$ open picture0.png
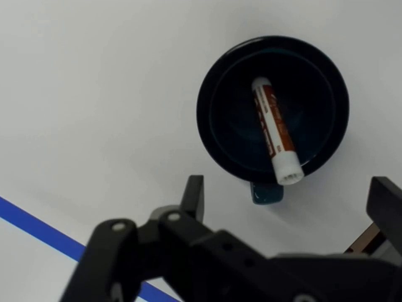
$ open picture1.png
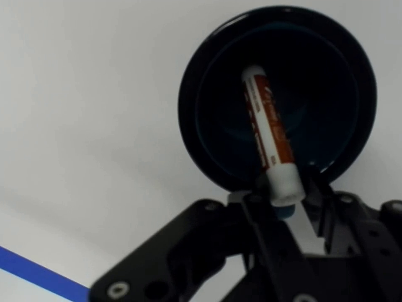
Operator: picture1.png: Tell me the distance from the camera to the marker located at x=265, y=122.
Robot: Approx. 17.1 cm
